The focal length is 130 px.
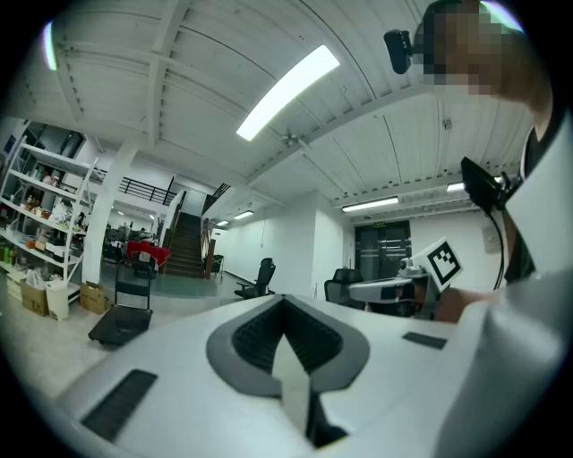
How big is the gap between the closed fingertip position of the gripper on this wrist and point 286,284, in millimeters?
3119

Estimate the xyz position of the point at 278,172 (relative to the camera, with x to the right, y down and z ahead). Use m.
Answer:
(-0.117, -1.139, 2.581)

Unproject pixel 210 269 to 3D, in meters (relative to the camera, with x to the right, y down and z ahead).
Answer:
(-2.296, 1.272, 3.808)

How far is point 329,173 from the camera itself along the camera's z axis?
2447mm

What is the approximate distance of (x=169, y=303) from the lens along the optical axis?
1685 millimetres

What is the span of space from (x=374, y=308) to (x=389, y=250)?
4.800m

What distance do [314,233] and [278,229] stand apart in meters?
1.183

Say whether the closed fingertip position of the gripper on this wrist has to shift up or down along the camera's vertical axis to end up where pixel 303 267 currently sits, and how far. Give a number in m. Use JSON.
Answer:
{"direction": "down", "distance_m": 0.772}

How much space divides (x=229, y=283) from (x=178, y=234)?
3093mm

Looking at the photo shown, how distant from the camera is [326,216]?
3.231 metres

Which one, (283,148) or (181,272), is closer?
(283,148)

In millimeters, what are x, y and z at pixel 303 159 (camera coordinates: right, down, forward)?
(315, -1195, 2162)

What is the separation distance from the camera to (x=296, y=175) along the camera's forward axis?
2.642 m

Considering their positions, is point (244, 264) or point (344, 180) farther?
point (244, 264)

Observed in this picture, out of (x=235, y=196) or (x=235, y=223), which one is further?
(x=235, y=223)

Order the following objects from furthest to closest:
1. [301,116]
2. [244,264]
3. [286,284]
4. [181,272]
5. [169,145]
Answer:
[244,264], [181,272], [286,284], [169,145], [301,116]

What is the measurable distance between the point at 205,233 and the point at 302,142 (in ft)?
17.361

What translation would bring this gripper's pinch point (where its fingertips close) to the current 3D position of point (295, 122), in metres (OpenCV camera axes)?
(0.124, -1.432, 1.360)

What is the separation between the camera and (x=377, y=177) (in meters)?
2.261

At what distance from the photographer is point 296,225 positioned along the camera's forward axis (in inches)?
126.84

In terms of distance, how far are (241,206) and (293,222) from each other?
2.178 meters

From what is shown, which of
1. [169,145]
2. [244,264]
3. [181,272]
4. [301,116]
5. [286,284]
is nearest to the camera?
[301,116]

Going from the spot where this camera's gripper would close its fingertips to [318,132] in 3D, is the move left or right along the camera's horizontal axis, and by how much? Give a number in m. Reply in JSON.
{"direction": "right", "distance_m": 0.426}

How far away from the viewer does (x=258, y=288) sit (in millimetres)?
2163

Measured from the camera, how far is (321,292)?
9.087ft

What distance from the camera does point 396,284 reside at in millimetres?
164

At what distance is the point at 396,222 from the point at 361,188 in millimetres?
2294
